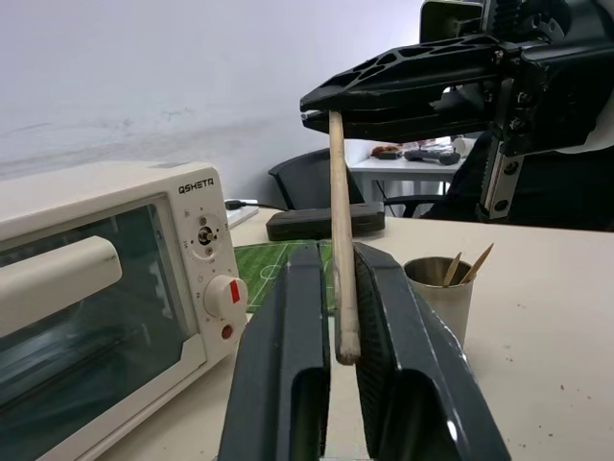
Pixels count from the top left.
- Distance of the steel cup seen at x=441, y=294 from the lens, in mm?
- The camera is 317 millimeters from the steel cup seen at x=441, y=294.
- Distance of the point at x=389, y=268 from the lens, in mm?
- The camera is 79 millimeters from the point at x=389, y=268.
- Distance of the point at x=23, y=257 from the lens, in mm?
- The camera is 211 millimeters from the point at x=23, y=257.
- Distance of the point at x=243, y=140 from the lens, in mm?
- The camera is 869 millimeters from the point at x=243, y=140.
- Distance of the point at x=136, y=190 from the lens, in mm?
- The camera is 252 millimeters from the point at x=136, y=190.
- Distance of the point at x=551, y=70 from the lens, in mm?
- The camera is 122 millimeters from the point at x=551, y=70.
